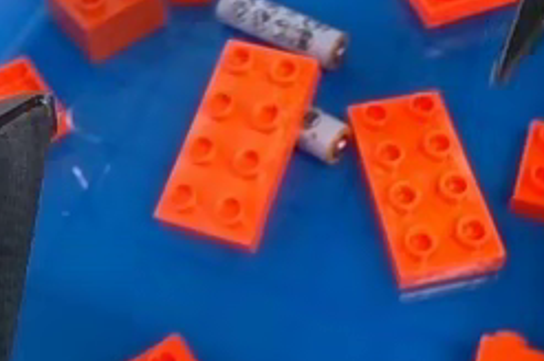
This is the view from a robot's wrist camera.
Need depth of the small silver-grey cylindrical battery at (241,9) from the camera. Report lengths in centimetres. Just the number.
28.6

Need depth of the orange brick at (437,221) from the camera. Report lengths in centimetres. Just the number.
23.6

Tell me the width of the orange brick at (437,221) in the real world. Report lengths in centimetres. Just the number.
2.9

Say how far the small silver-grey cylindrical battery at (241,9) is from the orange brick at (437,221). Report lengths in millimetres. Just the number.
96

